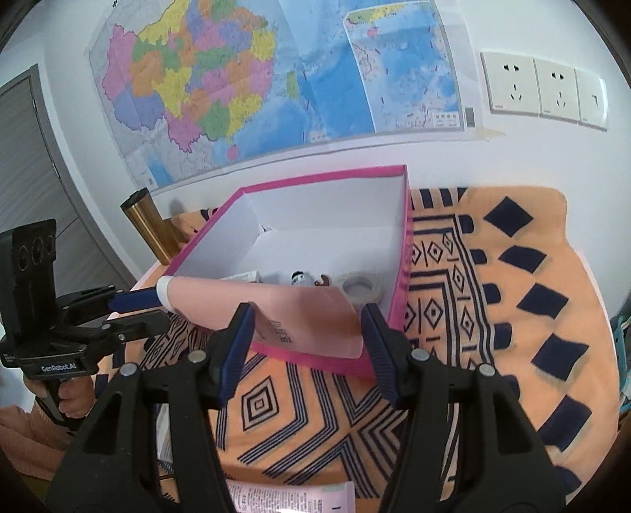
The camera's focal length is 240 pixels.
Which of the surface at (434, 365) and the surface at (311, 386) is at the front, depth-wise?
The surface at (434, 365)
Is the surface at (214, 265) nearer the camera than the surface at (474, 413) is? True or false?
False
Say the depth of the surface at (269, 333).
130 millimetres
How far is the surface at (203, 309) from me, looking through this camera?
153 millimetres
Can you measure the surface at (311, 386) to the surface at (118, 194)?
1040 millimetres
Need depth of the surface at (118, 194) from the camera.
781 millimetres
